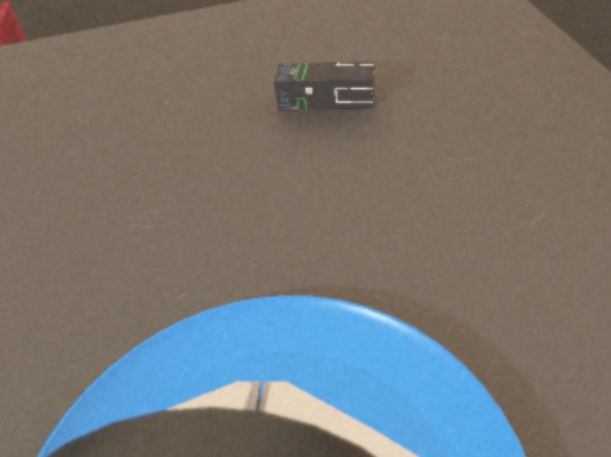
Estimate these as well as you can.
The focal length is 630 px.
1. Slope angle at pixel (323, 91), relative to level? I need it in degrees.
90
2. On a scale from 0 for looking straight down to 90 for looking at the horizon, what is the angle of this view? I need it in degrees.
46
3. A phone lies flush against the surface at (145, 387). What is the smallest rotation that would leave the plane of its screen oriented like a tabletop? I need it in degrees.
23
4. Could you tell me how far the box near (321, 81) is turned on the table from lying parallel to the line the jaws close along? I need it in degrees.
7
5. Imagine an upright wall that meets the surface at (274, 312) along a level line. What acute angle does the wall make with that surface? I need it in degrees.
60
